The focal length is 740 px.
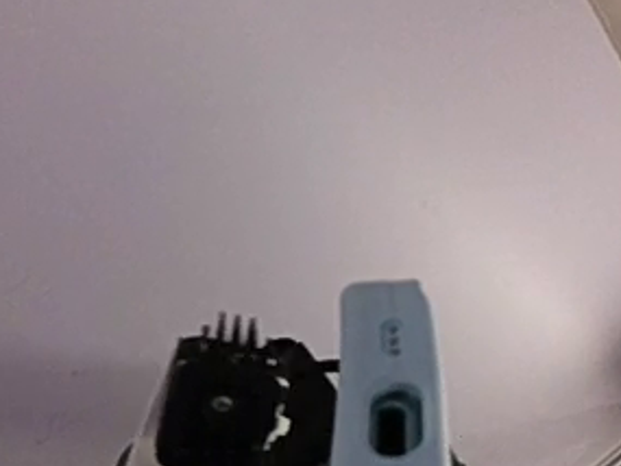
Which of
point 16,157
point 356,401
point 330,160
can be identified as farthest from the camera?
point 330,160

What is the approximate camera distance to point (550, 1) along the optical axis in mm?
833

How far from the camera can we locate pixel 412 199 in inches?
31.95

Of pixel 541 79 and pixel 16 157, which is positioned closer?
pixel 16 157

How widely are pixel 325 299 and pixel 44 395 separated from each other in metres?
0.319

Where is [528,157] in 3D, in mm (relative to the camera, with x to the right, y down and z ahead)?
(253, -88, 837)

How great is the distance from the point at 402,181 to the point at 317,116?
117 mm

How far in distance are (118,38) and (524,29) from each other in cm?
45.8

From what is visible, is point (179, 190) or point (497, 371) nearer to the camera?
point (179, 190)

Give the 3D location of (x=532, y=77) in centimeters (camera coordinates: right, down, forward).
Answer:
(25.9, -18.4, 83.2)

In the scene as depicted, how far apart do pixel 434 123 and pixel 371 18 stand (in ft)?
0.444

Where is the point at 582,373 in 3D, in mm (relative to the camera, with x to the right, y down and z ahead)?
(337, 175, 870)

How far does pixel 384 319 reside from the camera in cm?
10.0

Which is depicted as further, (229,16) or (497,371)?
(497,371)

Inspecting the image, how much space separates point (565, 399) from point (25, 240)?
2.147ft

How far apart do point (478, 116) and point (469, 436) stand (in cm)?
37.4

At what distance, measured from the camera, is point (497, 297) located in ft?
2.752

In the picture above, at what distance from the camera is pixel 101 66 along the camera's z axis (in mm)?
736

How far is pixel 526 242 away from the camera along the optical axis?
2.763 ft

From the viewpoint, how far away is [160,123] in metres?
0.751

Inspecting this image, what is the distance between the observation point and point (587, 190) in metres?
0.856

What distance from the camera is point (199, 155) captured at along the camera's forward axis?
0.762 m

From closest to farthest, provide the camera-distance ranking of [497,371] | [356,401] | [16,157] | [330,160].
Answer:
1. [356,401]
2. [16,157]
3. [330,160]
4. [497,371]
